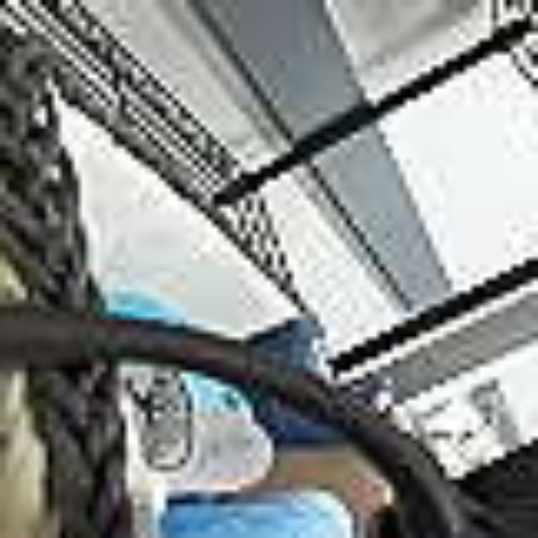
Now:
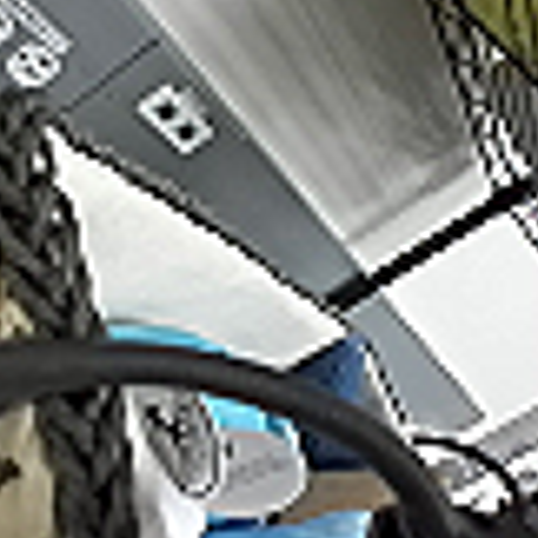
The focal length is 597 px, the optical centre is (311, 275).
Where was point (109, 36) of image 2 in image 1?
out of view
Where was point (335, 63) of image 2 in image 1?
out of view
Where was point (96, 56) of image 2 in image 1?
out of view
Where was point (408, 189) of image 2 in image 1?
[416, 22]
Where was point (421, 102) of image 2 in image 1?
out of view
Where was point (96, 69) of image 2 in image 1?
out of view
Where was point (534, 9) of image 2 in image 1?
out of view
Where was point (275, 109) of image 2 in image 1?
out of view
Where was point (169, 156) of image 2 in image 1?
out of view
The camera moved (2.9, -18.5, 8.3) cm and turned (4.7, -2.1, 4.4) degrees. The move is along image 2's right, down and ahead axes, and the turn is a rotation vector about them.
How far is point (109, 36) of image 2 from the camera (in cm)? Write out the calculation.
Same point in image 1: out of view, so can't triangulate
Depth by eye ≈ 42.7 cm
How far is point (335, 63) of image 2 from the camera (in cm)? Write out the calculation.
Same point in image 1: out of view, so can't triangulate
Depth by eye ≈ 57.7 cm
